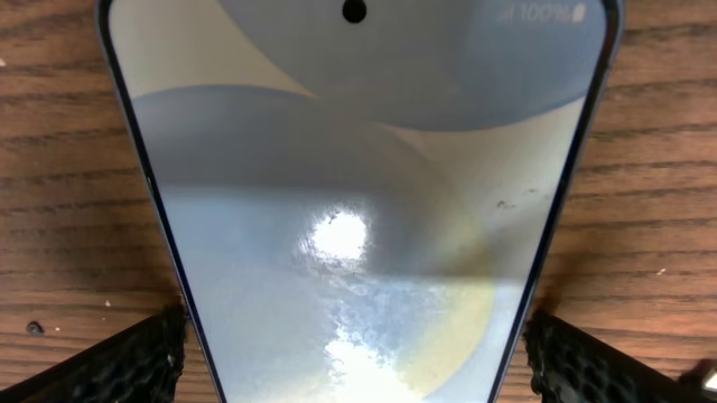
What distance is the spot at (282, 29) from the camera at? 5.4 centimeters from the camera.
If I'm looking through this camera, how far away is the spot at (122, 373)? It's 7.4 centimeters away.
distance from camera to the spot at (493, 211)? It's roughly 6.8 centimeters from the lens.
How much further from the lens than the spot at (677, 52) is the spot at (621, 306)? The spot at (621, 306) sits 3.0 centimeters further back.
